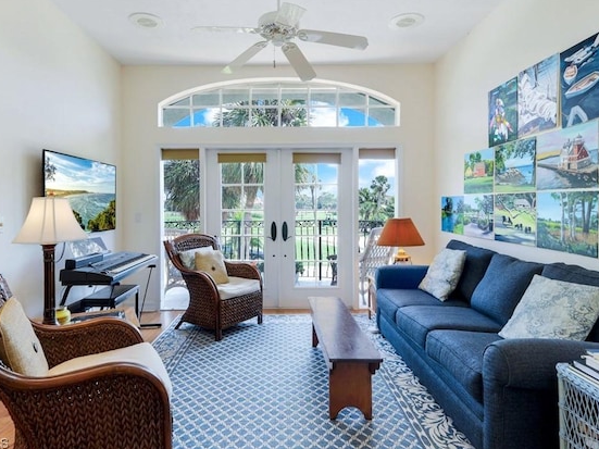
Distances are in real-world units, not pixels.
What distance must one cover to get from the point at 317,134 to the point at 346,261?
1721 millimetres

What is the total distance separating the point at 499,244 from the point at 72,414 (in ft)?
11.2

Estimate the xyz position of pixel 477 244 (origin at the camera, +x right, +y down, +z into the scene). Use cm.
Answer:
(178, 20, 368)

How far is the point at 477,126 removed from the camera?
3.71m

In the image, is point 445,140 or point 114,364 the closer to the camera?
point 114,364

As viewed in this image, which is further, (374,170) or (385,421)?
(374,170)

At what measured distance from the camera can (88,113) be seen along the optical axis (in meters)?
3.71

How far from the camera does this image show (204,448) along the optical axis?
194 centimetres

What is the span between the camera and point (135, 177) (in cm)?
453

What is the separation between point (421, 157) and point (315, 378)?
320 centimetres

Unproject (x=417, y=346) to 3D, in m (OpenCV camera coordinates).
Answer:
(0.86, 0.89, 2.66)

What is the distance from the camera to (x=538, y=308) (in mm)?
2150

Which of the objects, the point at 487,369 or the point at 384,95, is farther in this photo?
the point at 384,95

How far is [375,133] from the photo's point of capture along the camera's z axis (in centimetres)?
470

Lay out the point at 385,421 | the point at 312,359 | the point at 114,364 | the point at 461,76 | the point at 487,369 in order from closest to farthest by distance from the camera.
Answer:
1. the point at 114,364
2. the point at 487,369
3. the point at 385,421
4. the point at 312,359
5. the point at 461,76

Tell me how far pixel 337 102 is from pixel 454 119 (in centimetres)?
145

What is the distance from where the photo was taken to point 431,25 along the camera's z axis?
12.0 feet

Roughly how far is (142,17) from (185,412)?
3422mm

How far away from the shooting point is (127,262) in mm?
3438

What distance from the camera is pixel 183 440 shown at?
1.99 metres

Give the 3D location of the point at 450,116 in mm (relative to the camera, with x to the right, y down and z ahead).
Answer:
(1759, -1259, 4275)

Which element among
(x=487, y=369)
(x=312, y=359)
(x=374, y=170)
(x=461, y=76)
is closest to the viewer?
(x=487, y=369)

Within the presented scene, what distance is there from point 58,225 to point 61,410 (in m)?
1.17
